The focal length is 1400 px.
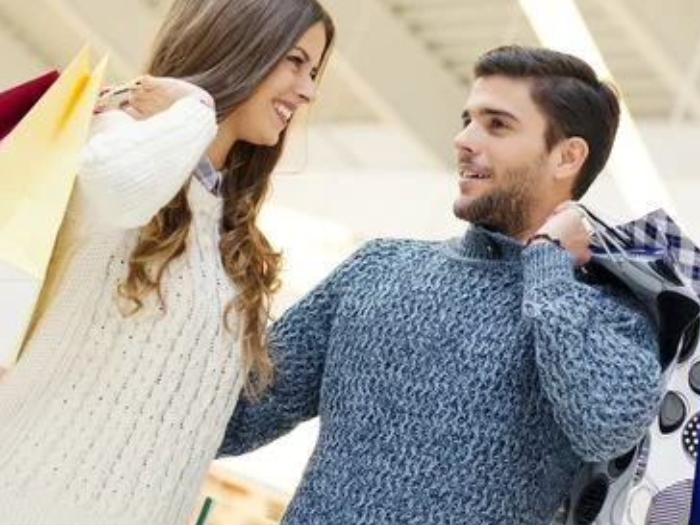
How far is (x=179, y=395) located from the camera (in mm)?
1949

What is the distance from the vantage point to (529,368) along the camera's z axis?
201 cm

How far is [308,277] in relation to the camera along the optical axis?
9.42 metres

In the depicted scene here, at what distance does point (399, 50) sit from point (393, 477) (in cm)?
952

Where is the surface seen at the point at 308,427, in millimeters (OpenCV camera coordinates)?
(-318, 1269, 10738)

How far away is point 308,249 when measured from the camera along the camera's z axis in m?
9.26

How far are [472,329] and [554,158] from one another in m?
0.33

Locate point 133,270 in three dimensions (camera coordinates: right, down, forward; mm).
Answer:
(-300, 11, 1932)

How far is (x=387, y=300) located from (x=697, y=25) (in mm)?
7161

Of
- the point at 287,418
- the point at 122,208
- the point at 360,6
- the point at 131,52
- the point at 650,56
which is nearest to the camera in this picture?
the point at 122,208

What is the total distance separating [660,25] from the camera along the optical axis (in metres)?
8.56

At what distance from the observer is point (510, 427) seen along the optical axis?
77.6 inches

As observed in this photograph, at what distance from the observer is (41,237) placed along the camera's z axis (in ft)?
5.62

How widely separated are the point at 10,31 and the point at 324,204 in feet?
21.7

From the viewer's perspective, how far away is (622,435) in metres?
1.90

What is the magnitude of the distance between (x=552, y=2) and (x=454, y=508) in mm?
3563

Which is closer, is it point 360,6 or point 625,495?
point 625,495

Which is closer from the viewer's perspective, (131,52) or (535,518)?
(535,518)

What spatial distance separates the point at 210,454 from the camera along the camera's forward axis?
2.03 metres

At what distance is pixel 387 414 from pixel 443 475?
123 millimetres

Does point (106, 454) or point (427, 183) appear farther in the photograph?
point (427, 183)

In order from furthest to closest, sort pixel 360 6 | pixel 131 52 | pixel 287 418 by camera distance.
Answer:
pixel 131 52
pixel 360 6
pixel 287 418

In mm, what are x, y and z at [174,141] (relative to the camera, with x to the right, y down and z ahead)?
(-233, -160, 1840)
